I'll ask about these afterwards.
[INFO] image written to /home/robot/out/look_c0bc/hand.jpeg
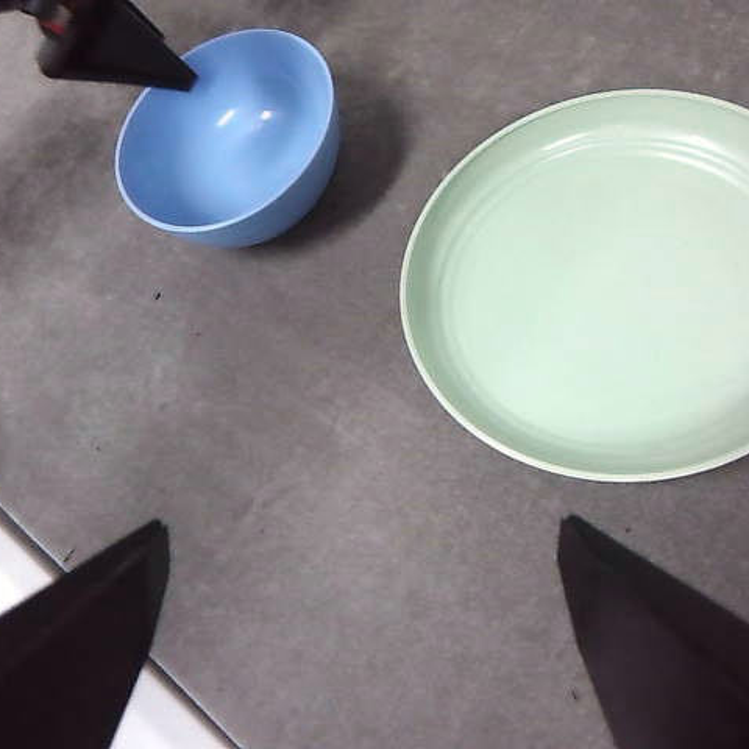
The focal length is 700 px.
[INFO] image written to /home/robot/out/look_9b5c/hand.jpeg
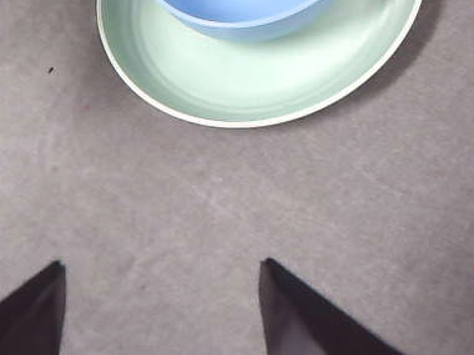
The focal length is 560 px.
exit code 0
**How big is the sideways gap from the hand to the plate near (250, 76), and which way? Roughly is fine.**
right: 2 inches

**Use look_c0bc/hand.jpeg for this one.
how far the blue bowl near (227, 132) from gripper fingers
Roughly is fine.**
about 15 inches

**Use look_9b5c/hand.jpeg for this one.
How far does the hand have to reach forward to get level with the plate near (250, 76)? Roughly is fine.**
about 9 inches

